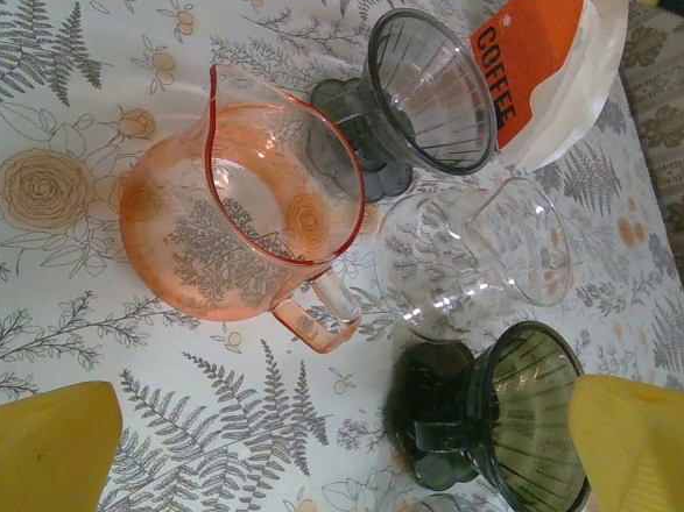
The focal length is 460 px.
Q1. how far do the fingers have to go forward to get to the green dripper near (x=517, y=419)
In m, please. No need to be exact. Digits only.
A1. 0.14

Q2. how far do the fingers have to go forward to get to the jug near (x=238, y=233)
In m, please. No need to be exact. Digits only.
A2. 0.08

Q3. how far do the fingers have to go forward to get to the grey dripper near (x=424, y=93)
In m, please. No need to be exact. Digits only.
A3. 0.25

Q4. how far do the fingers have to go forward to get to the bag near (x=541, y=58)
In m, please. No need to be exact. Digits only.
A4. 0.34

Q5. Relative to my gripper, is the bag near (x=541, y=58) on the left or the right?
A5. right

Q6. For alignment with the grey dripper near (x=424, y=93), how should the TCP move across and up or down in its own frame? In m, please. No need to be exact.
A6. 0.06 right and 0.02 up

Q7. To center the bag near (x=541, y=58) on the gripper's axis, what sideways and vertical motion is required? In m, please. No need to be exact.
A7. 0.17 right and 0.04 up

